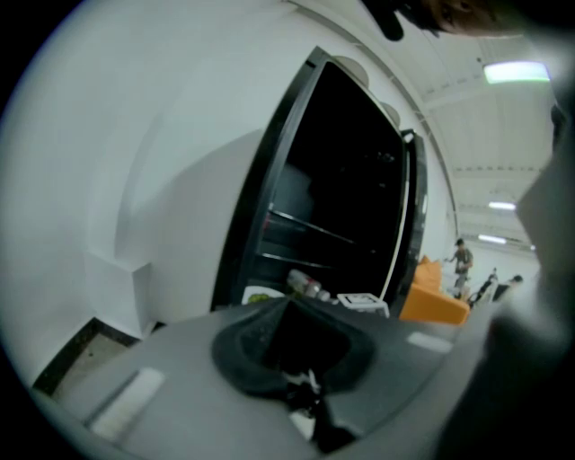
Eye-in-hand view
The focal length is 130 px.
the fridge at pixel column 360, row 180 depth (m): 0.40
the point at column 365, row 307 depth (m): 0.17
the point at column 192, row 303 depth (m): 0.42
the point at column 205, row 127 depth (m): 0.38
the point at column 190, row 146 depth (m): 0.38
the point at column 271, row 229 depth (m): 0.45
